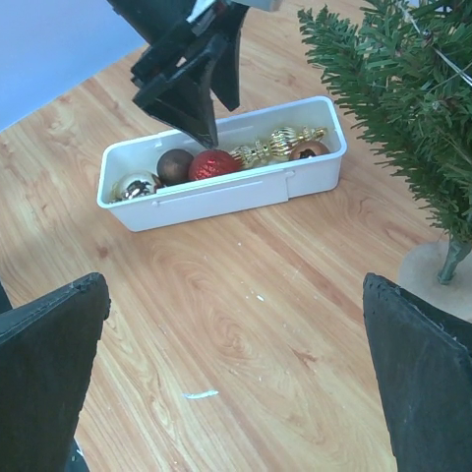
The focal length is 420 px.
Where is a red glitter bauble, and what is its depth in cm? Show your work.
Pixel: (213, 162)
Opposite edges: (189, 168), (234, 158)
Span in the image = √((234 - 189)² + (168 - 158)²) = 46 px
Real span ≈ 5.1 cm
Distance from the camera = focal length · real span / span in the image = 420 · 5.1 / 46 = 46.6 cm
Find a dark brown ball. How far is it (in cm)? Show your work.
Pixel: (175, 159)
Opposite edges: (157, 163), (188, 170)
Span in the image = √((188 - 157)² + (170 - 163)²) = 32 px
Real span ≈ 3.8 cm
Distance from the camera = focal length · real span / span in the image = 420 · 3.8 / 32 = 49.9 cm
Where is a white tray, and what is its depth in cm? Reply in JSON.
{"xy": [257, 187], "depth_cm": 45.1}
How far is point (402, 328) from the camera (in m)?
0.108
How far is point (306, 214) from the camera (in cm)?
46.7
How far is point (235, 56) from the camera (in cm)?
38.8
